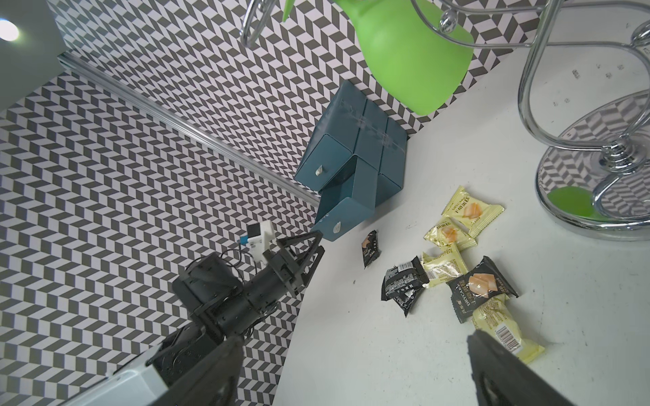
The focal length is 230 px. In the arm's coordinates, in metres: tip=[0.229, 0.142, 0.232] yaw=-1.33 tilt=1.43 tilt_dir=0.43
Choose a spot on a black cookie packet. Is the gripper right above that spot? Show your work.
Black cookie packet: at (405, 276)
Spot straight below the gripper: below the picture
Error right in the picture ≈ -0.106 m
Error up in the picture ≈ 0.172 m
Picture right, in the arm's axes = (cos(yaw), sin(yaw)) = (cos(-1.33), sin(-1.33)) = (0.238, -0.971)
Picture up, in the arm's axes = (-sin(yaw), cos(yaw)) = (0.971, 0.238)
Move = error right · picture right + error up · picture up = -0.106 · (0.238, -0.971) + 0.172 · (0.971, 0.238) = (0.142, 0.144) m
New position = tip + move = (0.229, 0.142) + (0.142, 0.144) = (0.371, 0.286) m
Distance to move = √(0.142² + 0.144²) = 0.202 m
Lined up (within 0.02 m)? 0.202 ≥ 0.02, so no
